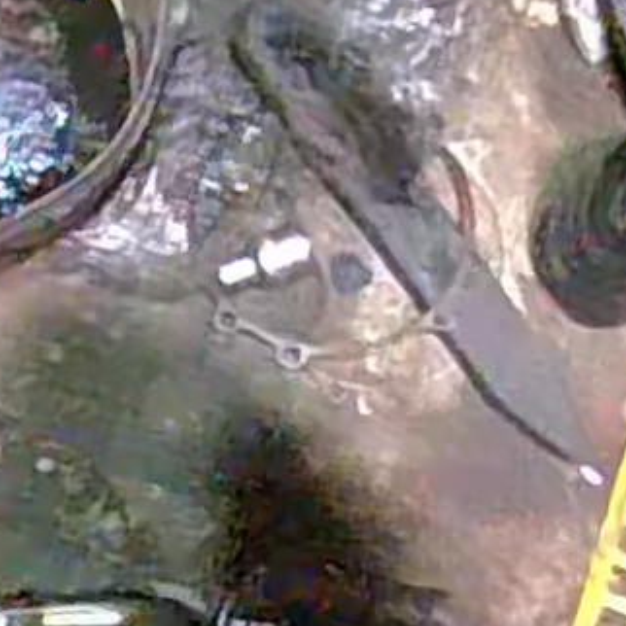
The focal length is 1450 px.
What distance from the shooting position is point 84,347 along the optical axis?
1.971 ft

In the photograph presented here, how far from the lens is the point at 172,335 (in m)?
0.60

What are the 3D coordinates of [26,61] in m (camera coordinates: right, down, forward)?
(-0.119, -0.104, 0.615)

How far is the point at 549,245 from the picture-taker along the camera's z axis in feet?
2.08

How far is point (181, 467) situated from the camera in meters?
0.60

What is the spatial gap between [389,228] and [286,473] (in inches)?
4.27

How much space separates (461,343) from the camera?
614mm

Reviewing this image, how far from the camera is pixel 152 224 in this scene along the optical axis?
618 millimetres

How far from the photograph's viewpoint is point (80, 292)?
604mm

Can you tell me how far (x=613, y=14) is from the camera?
0.63m

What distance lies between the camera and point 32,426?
598 millimetres

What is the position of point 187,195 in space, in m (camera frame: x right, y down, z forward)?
(-0.053, -0.049, 0.621)

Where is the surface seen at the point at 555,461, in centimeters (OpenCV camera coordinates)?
(10.3, 6.4, 61.9)

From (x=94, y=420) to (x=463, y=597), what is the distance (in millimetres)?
173

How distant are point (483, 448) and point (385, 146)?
0.13 metres

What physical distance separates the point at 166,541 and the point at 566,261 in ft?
0.69

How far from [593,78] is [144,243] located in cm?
20.7

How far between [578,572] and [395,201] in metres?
0.17
